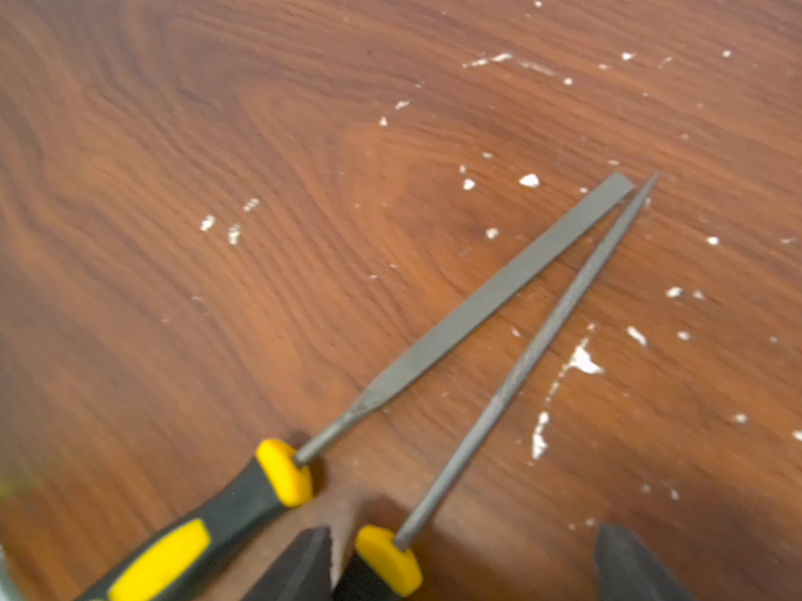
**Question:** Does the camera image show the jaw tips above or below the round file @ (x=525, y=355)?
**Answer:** below

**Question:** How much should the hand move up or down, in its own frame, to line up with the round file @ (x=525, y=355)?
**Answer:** up: 2.5 cm

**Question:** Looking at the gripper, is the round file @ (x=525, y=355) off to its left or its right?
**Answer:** right

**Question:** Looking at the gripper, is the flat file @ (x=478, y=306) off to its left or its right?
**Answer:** right

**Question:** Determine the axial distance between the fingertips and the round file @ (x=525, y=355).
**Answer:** ~3.7 cm

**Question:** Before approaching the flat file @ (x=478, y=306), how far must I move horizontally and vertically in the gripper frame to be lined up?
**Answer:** right: 1.1 cm; up: 3.3 cm

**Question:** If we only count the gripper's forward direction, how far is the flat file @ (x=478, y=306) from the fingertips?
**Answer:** ~4.6 cm

